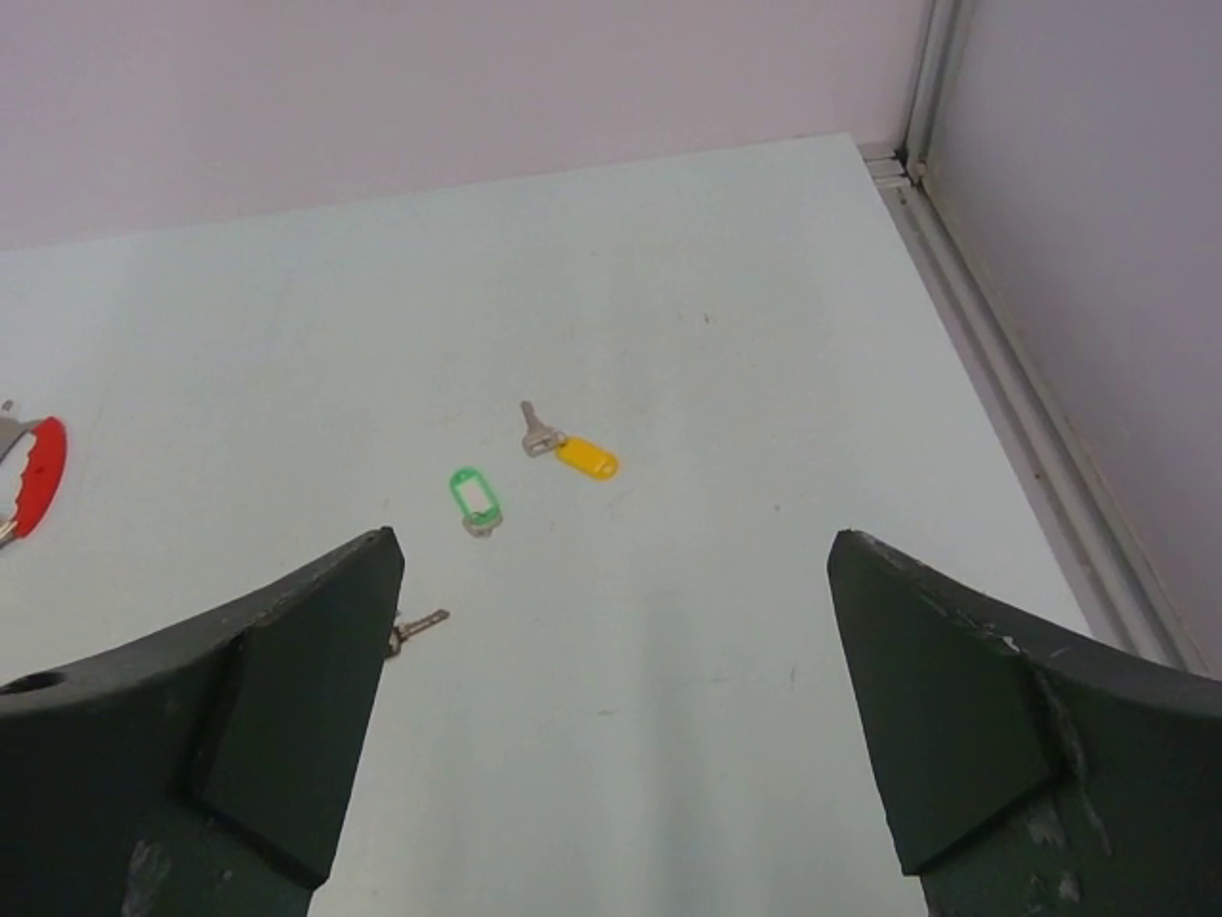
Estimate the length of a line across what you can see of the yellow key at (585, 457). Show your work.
Actual size ≈ 4.3 cm
Edge pixels: (562, 445), (615, 472)
Size in the image = sqrt((615 - 562)^2 + (472 - 445)^2) = 59 px
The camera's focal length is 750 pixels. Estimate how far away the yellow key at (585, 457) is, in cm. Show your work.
Distance = focal length * actual size / size in the image = 750 * 4.3 / 59 = 54.7 cm
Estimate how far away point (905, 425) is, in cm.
50.3
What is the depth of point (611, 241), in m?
0.652
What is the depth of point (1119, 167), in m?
0.455
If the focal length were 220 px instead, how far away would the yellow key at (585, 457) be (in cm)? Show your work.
Distance = focal length * actual size / size in the image = 220 * 4.3 / 59 = 16.0 cm
